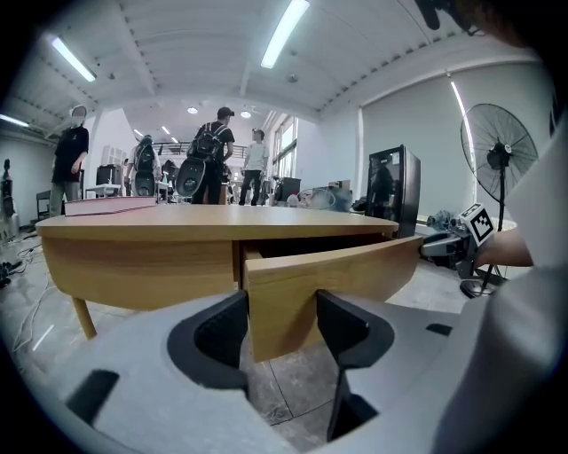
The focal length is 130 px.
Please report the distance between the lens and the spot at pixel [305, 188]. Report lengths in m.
Roughly 3.71 m from the viewpoint.
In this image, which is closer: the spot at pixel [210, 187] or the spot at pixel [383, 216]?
It's the spot at pixel [383, 216].
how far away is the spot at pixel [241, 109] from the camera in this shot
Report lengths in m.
Estimated at 5.56 m.
